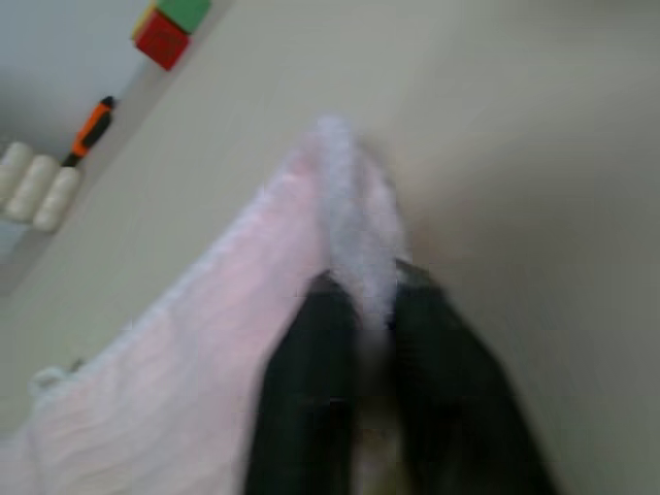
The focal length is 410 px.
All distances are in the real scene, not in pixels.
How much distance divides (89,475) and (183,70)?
1.128ft

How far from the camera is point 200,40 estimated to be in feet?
1.268

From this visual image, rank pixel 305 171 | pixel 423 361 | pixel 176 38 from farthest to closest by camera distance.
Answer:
pixel 176 38, pixel 305 171, pixel 423 361

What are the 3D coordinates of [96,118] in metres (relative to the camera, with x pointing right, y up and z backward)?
(-0.312, 0.176, -0.552)

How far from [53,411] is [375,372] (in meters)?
0.204

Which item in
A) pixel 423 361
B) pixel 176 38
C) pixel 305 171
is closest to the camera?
pixel 423 361

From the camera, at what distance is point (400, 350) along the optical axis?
0.224ft

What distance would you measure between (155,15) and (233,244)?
0.356m

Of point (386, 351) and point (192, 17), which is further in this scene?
point (192, 17)

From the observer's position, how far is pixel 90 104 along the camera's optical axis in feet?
1.841

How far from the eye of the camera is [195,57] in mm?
376

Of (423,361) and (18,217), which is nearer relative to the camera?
(423,361)

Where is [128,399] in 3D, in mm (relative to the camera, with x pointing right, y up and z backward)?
(-81, -63, -168)

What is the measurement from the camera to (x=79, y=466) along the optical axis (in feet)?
0.570

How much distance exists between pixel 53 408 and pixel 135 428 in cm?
8.0

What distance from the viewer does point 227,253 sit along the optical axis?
6.16 inches

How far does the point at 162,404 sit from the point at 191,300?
0.040 m

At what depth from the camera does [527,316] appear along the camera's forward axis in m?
0.088

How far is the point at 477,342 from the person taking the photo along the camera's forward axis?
0.210 feet

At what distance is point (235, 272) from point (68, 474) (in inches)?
4.92

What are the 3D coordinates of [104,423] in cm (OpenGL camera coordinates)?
(-9.4, -7.5, -17.3)

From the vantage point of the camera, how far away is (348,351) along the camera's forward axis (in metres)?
0.064

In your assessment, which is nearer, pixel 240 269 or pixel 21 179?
pixel 240 269
